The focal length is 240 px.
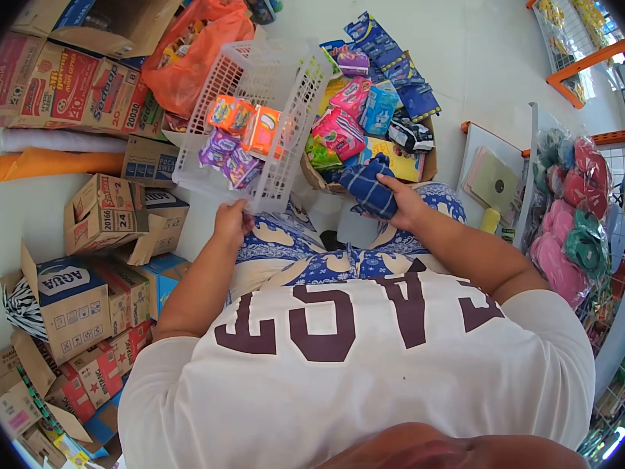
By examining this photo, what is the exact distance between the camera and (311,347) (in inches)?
6.61

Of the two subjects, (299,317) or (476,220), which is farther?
(476,220)

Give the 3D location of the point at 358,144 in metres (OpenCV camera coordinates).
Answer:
(0.127, -0.246, 0.617)

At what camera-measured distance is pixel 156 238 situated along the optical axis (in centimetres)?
90.4

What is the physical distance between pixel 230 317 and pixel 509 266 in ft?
1.233

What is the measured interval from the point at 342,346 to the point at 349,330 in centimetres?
1.4

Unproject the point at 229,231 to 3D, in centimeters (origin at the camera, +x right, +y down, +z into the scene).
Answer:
(-15.7, -0.5, 43.6)

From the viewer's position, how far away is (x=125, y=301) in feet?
2.542

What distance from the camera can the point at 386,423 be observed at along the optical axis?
4.56 inches

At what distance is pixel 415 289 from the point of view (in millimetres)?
200

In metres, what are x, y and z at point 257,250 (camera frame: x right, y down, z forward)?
(-0.116, 0.034, 0.499)

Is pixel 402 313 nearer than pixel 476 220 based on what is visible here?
Yes

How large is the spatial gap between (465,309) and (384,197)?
308 millimetres

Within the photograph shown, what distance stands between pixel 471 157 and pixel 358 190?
70.0 centimetres

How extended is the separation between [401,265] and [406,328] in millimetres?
189

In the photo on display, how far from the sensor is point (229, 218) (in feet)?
1.484

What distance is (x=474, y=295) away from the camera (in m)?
0.178

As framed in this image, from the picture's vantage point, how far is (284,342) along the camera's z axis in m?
0.172

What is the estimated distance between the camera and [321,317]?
0.185 meters

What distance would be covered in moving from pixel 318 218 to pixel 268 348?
2.927 ft
